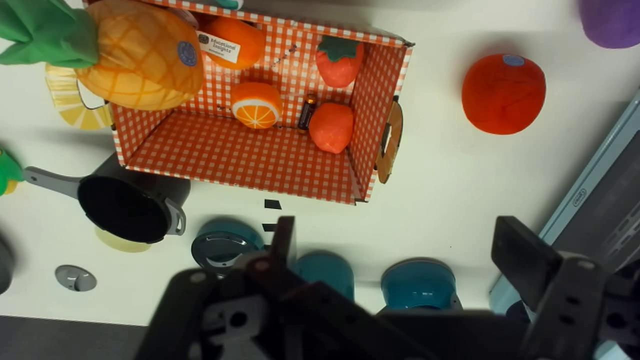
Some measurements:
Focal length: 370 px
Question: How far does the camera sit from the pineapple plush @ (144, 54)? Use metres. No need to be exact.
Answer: 0.26 metres or so.

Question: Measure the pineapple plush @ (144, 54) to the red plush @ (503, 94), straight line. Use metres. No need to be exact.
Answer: Around 0.31 metres.

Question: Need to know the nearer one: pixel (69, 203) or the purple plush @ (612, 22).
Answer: The purple plush @ (612, 22) is closer.

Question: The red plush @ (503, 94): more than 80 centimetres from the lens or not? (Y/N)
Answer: N

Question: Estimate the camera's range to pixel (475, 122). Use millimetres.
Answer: Around 384 millimetres.

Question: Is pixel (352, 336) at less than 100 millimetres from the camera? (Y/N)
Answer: Y

